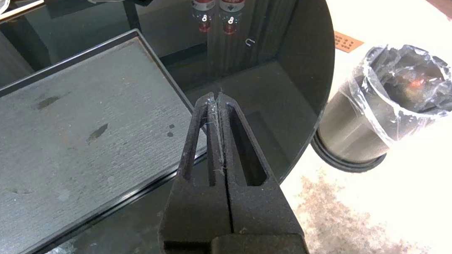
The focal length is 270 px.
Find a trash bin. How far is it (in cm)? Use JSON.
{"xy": [399, 93], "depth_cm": 69.3}
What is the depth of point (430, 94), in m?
0.624
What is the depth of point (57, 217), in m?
0.325
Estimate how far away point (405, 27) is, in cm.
111.1
